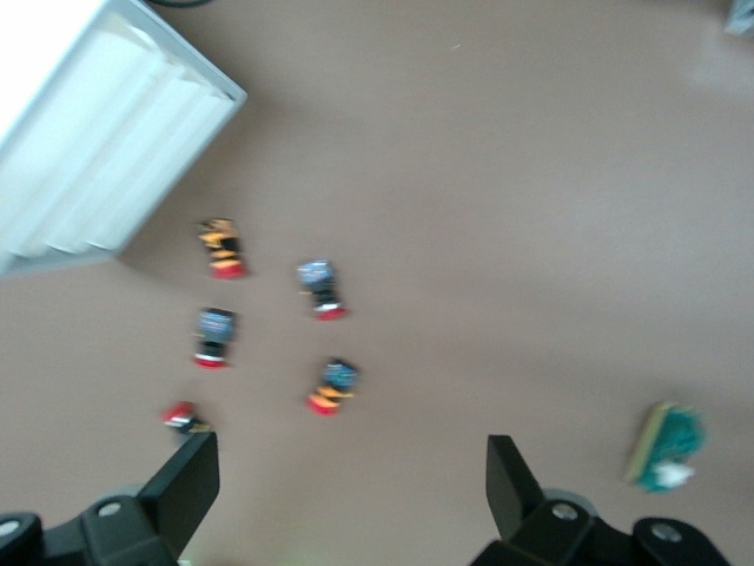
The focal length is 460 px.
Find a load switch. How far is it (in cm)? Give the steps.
Position in the image: (670, 443)
Opposite edges: (650, 491), (683, 407)
Apparent span = sqrt((683 - 650)**2 + (491 - 407)**2) = 90 px
True span ~ 12.9 cm
Distance = focal length * true span / apparent span = 460 * 12.9 / 90 = 65.9 cm
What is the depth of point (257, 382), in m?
0.644
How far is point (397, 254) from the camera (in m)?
0.613
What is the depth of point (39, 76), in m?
0.305
